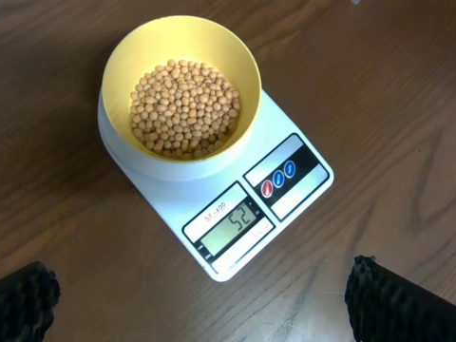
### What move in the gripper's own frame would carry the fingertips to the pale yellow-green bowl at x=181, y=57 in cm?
2.0 centimetres left; 4.3 centimetres up; 22.2 centimetres forward.

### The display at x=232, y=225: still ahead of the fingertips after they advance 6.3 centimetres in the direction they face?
Yes.

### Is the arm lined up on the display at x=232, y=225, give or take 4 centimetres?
No.

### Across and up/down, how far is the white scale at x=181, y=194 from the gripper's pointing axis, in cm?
1.9 centimetres left; 6.6 centimetres down.

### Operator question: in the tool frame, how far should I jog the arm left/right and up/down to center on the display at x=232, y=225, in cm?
2.5 centimetres right; 9.2 centimetres down.

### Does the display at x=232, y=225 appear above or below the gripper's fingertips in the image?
Above.

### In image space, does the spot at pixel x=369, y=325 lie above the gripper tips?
No.

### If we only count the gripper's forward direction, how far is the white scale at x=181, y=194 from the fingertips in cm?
About 16.6 centimetres.

